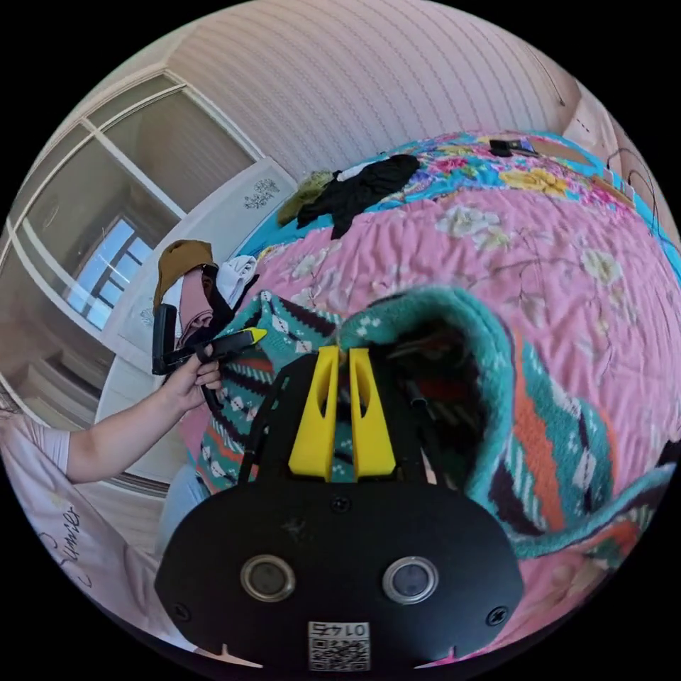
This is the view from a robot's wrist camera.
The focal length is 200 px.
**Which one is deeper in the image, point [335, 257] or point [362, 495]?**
point [335, 257]

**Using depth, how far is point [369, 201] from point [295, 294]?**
41.2 cm

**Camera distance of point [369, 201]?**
55.8 cm

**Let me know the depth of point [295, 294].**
50.2 cm

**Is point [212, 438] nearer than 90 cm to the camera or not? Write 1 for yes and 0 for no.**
1

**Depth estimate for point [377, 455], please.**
6.2 cm

